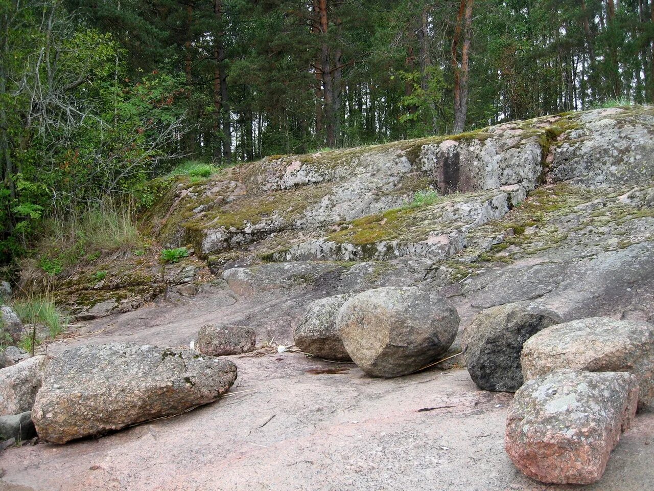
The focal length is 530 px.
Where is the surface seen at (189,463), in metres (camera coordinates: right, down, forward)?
(-0.71, 1.12, 2.74)

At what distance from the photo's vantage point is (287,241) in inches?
303

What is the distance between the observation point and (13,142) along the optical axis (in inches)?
397

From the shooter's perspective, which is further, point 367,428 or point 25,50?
point 25,50

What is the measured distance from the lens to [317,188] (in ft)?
28.5

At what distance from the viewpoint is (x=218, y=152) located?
21281 mm

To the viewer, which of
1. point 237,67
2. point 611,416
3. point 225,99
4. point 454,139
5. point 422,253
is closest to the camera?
point 611,416

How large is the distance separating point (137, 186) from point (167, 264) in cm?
313

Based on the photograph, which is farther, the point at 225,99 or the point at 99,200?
the point at 225,99

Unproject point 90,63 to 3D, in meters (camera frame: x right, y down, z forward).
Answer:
(-5.02, -3.86, 11.26)

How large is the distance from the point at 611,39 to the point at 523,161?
13111 millimetres

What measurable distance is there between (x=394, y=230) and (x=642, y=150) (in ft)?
10.4

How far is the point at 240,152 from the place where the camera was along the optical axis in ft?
82.4

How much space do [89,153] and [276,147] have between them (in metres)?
12.3

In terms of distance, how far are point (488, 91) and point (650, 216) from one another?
66.3 feet

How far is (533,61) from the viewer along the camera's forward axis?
21453 millimetres

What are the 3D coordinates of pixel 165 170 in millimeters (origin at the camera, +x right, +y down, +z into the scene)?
(-4386, -2050, 14438)

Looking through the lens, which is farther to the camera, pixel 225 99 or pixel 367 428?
pixel 225 99

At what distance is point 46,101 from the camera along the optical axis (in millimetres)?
10148

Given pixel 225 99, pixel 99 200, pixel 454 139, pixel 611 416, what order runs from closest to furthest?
pixel 611 416, pixel 454 139, pixel 99 200, pixel 225 99

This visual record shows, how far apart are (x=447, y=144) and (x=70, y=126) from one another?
7.43m

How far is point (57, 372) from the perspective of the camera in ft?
11.7

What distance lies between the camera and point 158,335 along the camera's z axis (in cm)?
595
